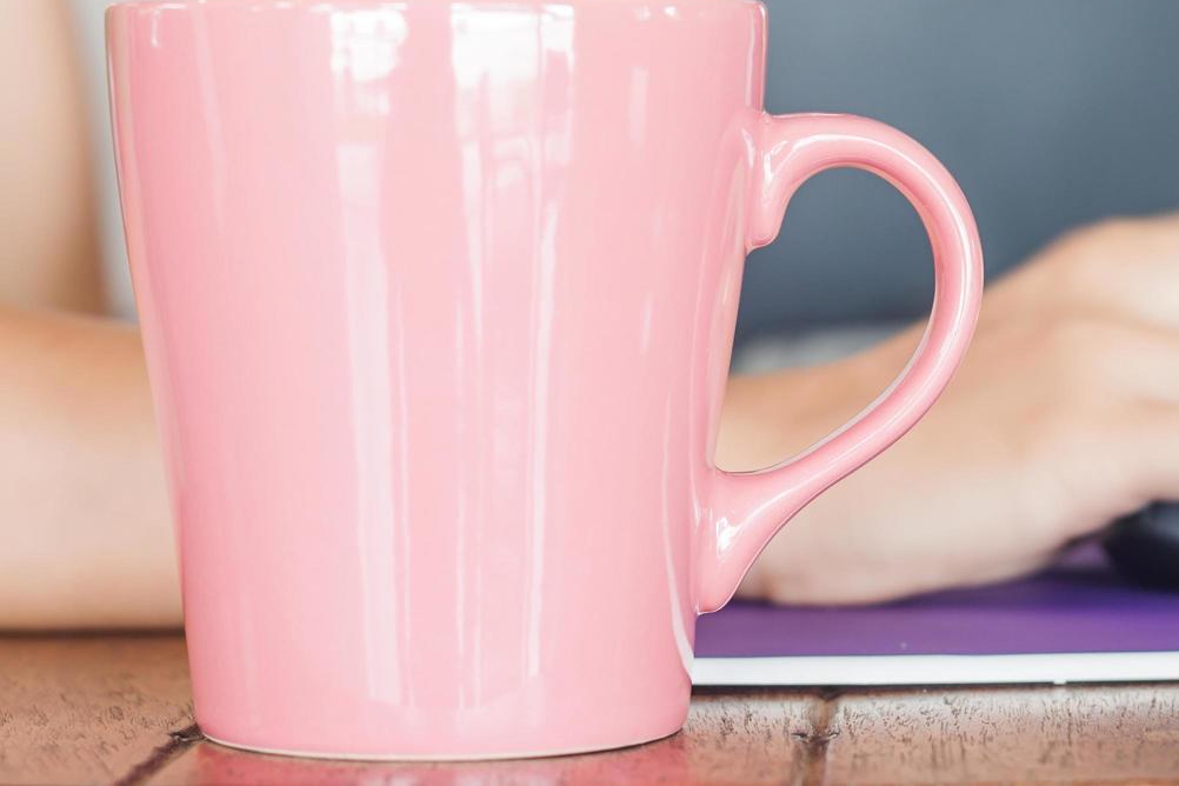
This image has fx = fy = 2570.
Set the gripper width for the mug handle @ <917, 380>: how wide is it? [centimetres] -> 3.5
